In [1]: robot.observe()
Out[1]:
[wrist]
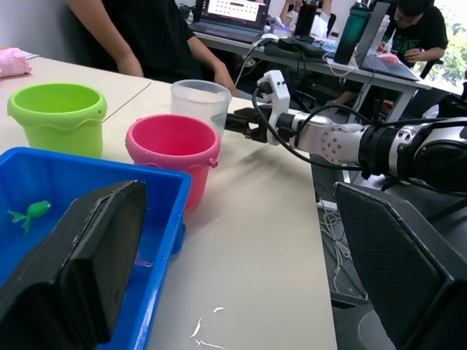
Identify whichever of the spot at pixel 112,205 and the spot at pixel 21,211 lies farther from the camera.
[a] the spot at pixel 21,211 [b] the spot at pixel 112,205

[a] the spot at pixel 21,211

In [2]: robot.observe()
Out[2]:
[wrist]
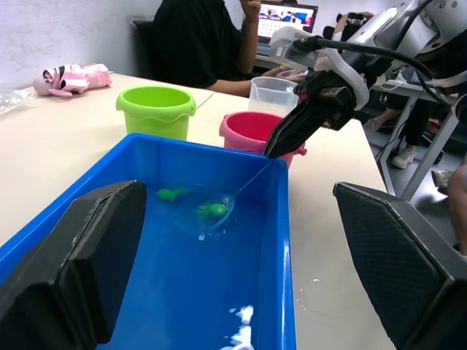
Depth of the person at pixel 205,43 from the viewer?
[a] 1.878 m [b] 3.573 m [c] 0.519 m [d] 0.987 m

[d] 0.987 m

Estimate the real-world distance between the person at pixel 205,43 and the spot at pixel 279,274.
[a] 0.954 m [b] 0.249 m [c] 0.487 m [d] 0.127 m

[a] 0.954 m

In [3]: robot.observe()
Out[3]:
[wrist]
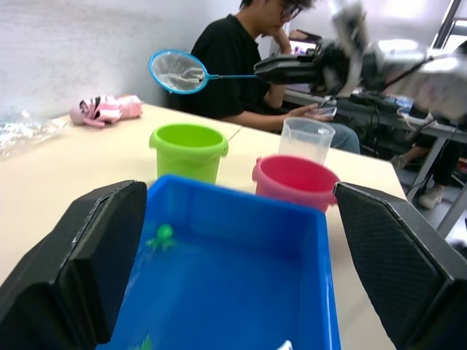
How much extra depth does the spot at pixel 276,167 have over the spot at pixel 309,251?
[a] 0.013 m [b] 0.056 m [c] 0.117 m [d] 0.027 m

[c] 0.117 m

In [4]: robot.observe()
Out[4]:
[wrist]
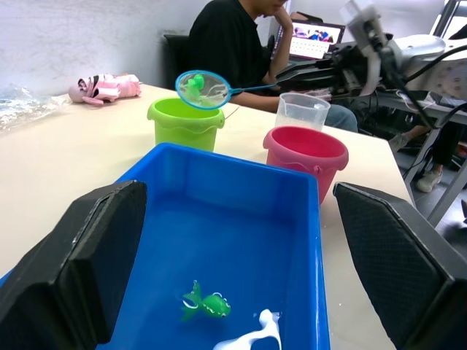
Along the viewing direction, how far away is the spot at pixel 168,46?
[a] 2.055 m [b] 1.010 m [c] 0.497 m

[b] 1.010 m

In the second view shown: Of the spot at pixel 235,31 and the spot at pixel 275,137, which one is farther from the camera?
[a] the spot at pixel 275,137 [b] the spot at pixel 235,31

[b] the spot at pixel 235,31

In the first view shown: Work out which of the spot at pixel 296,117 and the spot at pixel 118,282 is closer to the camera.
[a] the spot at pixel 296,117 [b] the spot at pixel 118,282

[b] the spot at pixel 118,282

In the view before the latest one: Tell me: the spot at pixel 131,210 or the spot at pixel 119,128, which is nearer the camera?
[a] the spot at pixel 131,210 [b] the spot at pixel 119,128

[a] the spot at pixel 131,210

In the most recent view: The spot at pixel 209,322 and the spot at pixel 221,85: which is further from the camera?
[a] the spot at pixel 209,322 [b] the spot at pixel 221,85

[b] the spot at pixel 221,85

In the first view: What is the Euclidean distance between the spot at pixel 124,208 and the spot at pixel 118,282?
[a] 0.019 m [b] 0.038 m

[a] 0.019 m

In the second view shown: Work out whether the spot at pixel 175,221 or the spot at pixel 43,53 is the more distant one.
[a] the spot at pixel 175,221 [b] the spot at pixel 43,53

[b] the spot at pixel 43,53

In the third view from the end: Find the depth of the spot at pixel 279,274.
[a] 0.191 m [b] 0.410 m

[a] 0.191 m

